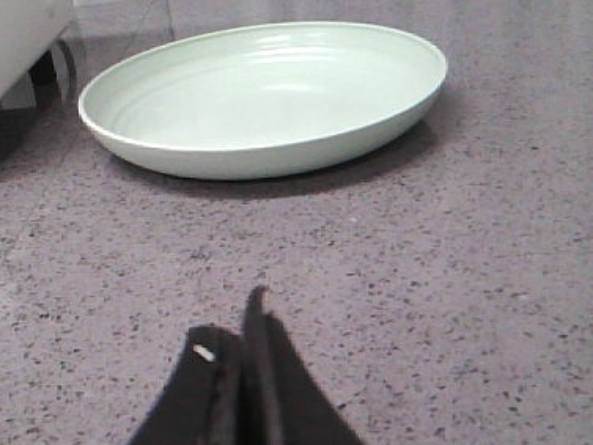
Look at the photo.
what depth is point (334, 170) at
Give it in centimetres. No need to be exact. Point (334, 170) sits about 37 centimetres away.
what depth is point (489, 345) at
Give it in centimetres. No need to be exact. Around 25 centimetres.
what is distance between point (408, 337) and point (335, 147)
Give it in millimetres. About 109 millimetres.
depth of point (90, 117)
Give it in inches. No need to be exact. That's 16 inches.
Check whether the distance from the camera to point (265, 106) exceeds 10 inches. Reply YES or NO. YES
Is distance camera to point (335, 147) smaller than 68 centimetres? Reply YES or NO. YES
